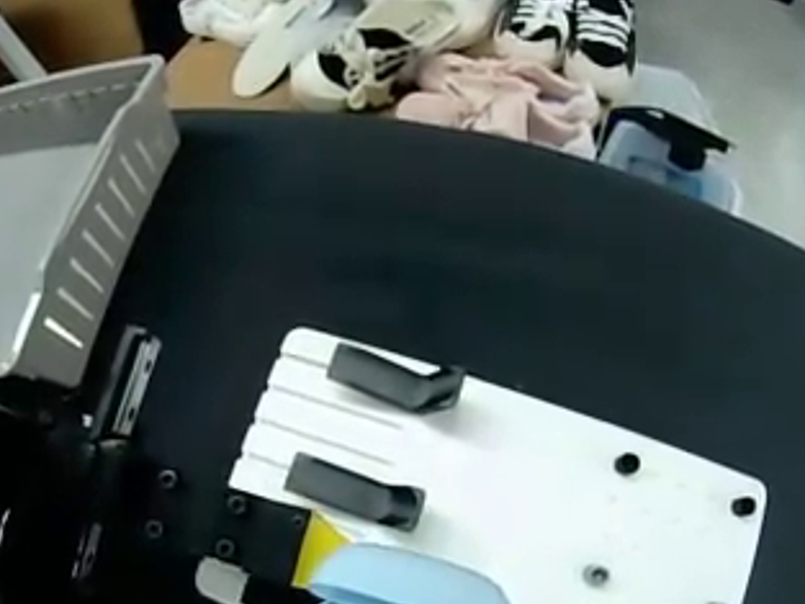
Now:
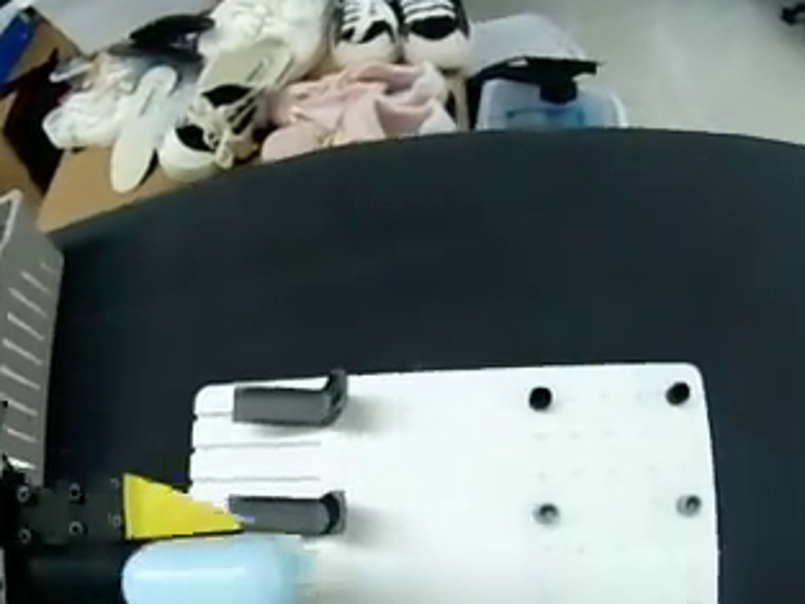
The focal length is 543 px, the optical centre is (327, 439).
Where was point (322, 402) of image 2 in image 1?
[421, 389]
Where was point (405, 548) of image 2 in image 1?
[459, 564]
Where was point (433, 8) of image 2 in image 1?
[607, 35]
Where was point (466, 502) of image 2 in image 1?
[527, 538]
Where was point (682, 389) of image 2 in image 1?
[749, 504]
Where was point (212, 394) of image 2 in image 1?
[306, 338]
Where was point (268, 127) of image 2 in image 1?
[410, 86]
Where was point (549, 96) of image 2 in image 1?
[676, 158]
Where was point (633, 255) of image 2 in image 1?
[746, 360]
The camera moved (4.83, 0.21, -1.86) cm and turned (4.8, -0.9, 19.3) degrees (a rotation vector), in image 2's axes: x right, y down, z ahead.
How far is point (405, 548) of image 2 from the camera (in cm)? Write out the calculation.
In image 1: (459, 564)
Lens distortion: small
Without the rotation = (459, 564) rotated by (-4.8, 0.9, -19.3) degrees = (513, 559)
Parallax in x = 513 − 405 = 108 px
Pixels from centre = 513 − 327 = 186 px
Depth = (focal length × move right − pixels from centre × move ahead) ÷ parallax = (543 × 4.83 − 186 × (-1.86)) ÷ 108 = (2622.69 − (-345.96)) ÷ 108 = 2968.65 ÷ 108 = 27.5 cm
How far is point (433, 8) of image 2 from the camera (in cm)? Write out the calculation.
In image 1: (607, 35)
Lens distortion: too large to triangulate
Depth by eye ≈ 59.1 cm
